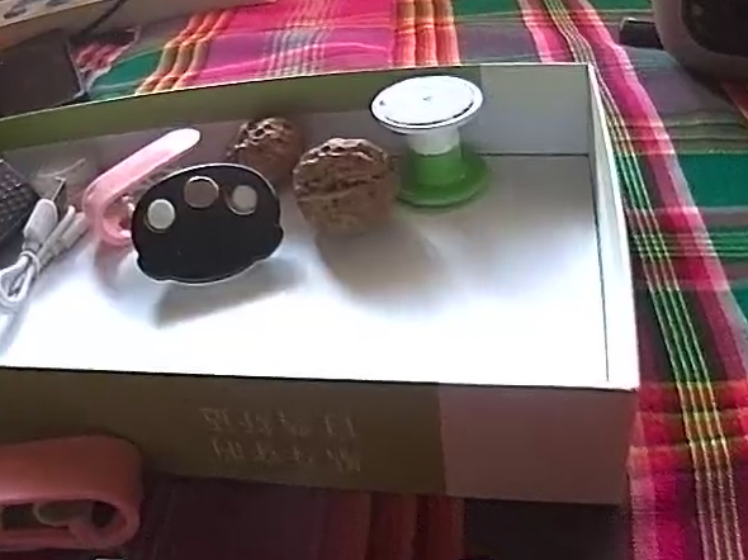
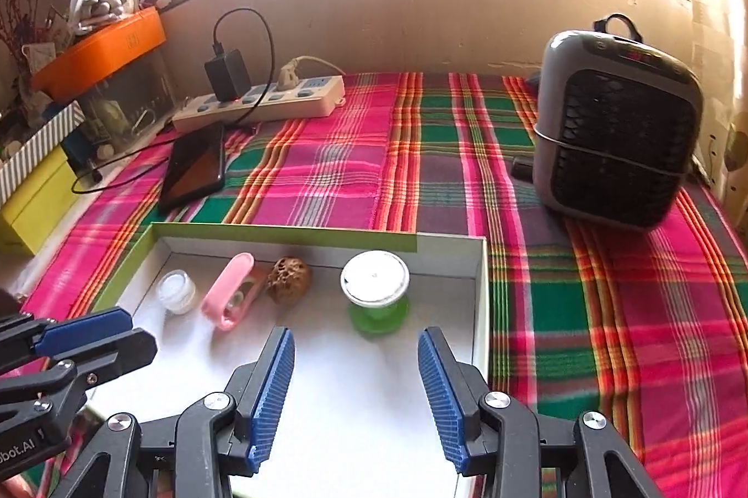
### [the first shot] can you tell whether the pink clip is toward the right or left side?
left

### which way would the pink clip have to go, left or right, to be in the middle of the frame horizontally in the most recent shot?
right

